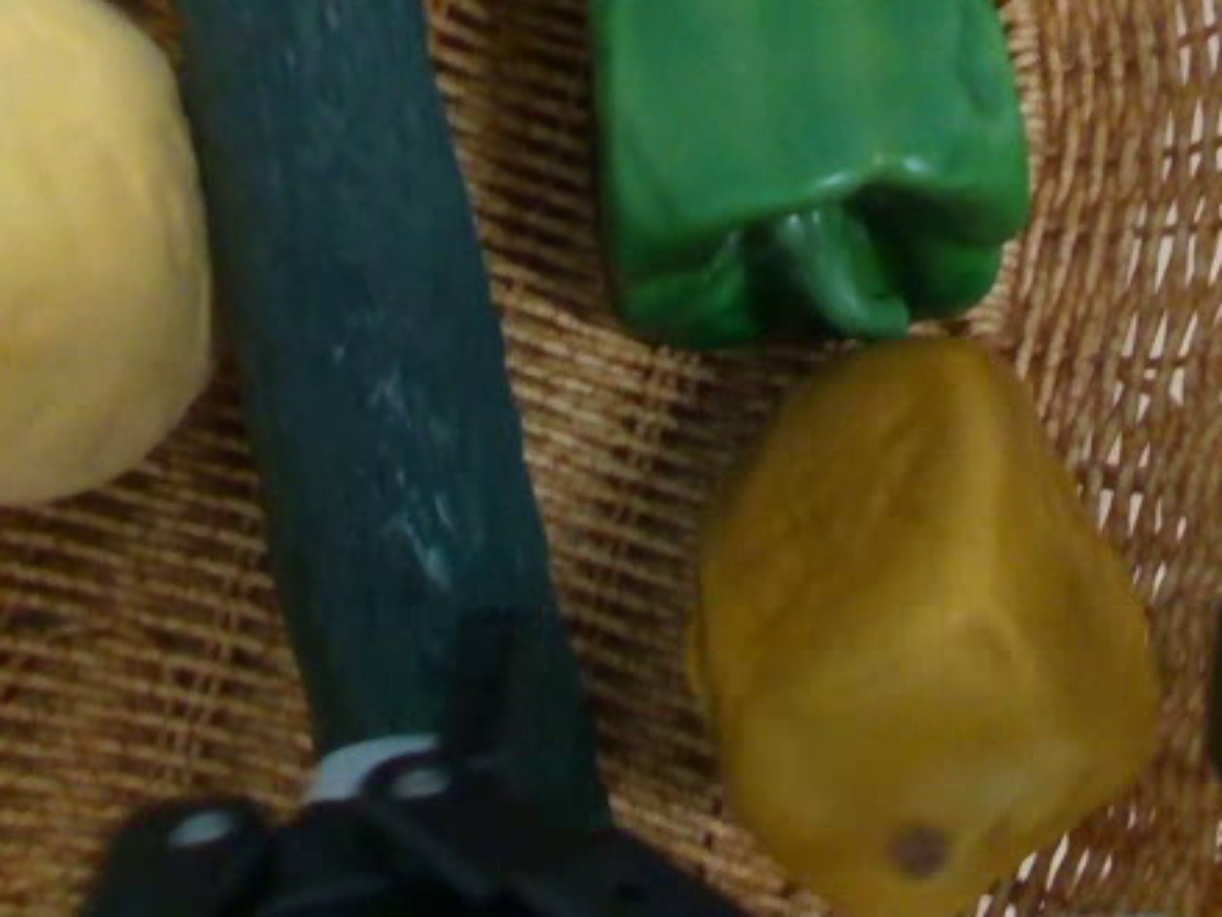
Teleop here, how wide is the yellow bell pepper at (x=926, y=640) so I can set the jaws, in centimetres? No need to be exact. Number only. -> 6
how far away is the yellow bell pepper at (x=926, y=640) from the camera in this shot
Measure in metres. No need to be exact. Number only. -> 0.21
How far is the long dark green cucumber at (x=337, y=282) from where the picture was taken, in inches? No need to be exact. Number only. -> 9
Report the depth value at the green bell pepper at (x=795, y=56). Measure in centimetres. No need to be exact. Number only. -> 24
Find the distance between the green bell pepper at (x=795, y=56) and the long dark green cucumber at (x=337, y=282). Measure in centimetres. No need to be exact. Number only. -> 7
